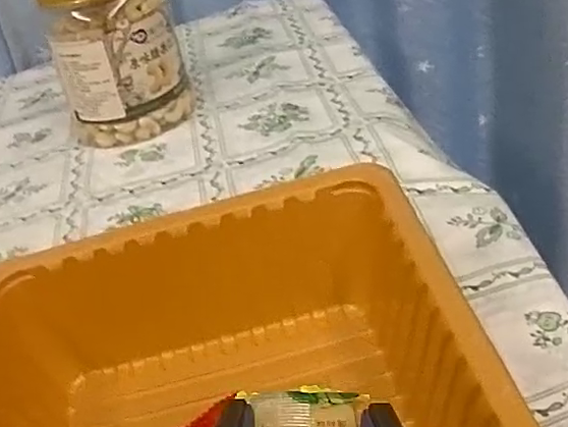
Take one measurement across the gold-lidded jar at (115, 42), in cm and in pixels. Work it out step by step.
True size ≈ 9.3 cm
Opposite edges: (54, 61), (172, 26)
Size in the image = √((172 − 54)² + (61 − 26)²) = 123 px
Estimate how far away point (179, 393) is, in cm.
36.6
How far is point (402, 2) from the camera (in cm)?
90.8
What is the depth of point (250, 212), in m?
0.371
